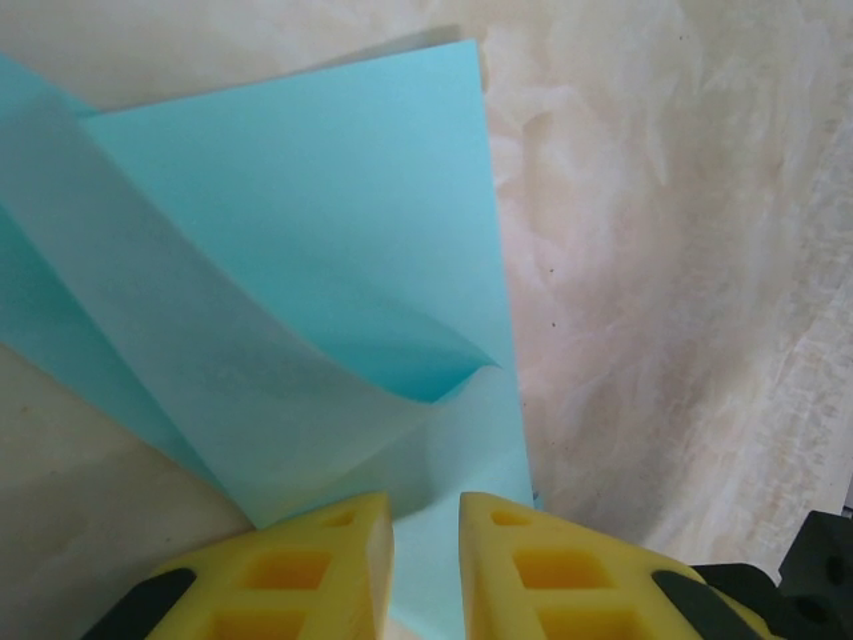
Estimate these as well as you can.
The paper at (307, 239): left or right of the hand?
left
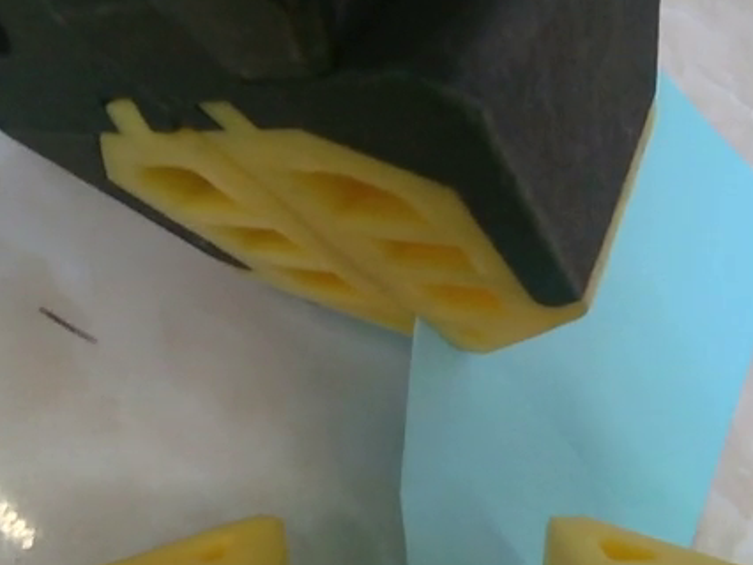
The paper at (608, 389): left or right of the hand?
right
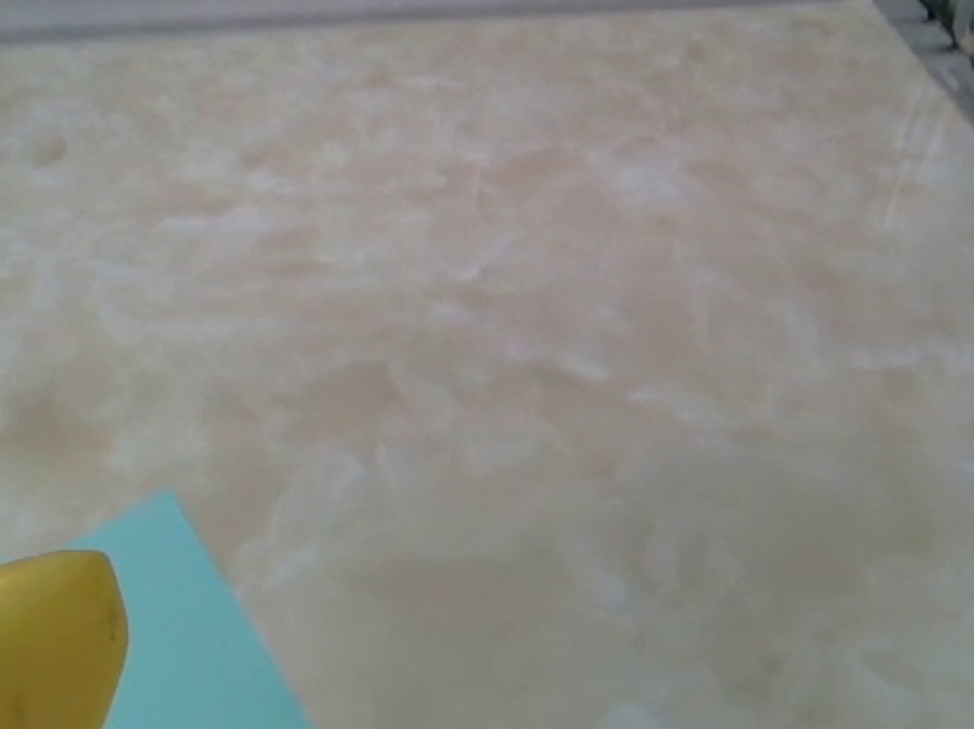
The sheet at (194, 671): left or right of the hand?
left
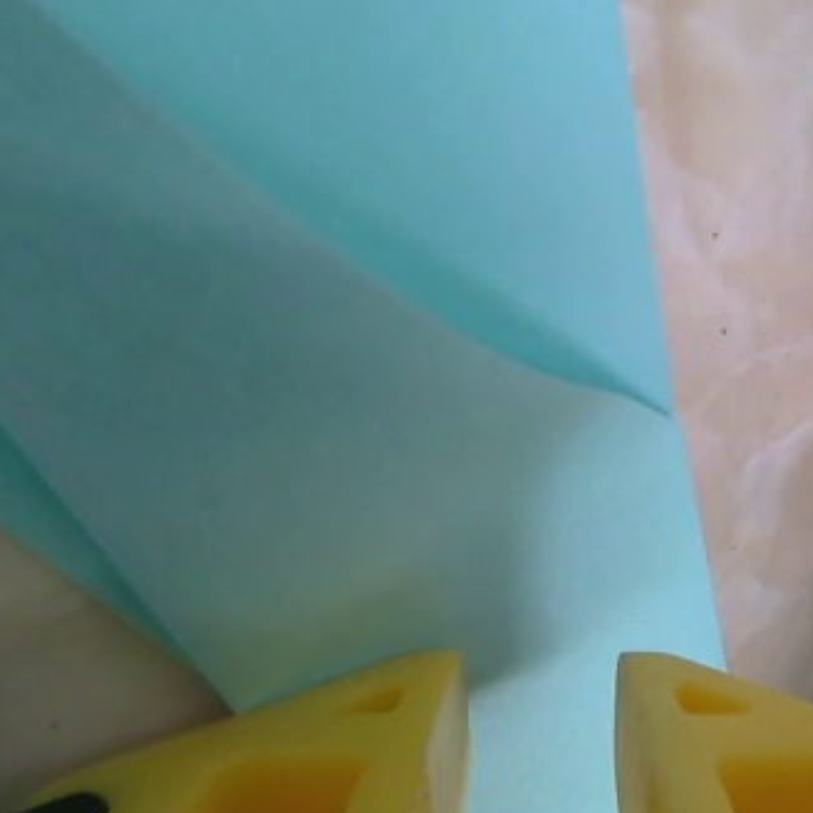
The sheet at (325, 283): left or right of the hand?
left
